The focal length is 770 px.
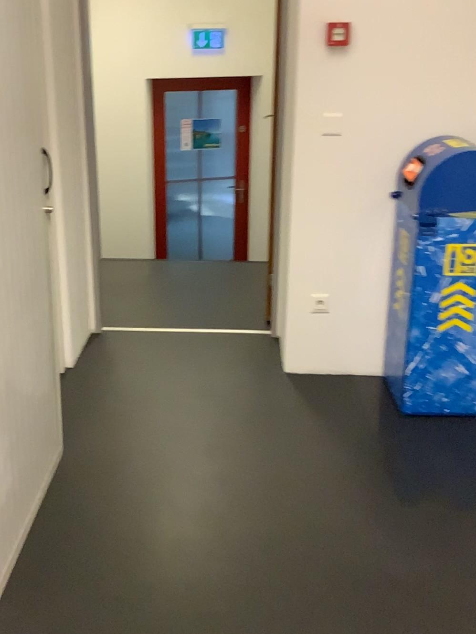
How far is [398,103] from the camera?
3.14m

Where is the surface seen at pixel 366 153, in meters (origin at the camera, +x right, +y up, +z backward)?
(0.54, 0.68, -3.21)

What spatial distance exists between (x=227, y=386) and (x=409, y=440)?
0.83 m

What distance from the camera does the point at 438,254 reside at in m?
2.96

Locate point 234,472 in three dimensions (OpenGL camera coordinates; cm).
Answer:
(-2, -56, -279)

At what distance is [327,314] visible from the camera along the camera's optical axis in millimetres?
3462

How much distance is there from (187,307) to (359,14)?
74.1 inches

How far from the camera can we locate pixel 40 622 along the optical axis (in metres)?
2.07

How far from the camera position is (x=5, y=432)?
2154mm

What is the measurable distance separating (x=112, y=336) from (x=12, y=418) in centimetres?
173

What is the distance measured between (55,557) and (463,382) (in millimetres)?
1757

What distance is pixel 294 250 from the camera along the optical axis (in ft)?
11.0

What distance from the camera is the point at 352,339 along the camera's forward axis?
3.52 metres

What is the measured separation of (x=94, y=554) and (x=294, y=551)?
2.00 feet

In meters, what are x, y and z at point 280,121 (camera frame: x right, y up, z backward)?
(0.20, 0.93, -3.64)

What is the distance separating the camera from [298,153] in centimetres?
323

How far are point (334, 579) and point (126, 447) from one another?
99 centimetres

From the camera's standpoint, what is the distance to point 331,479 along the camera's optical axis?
9.05 ft
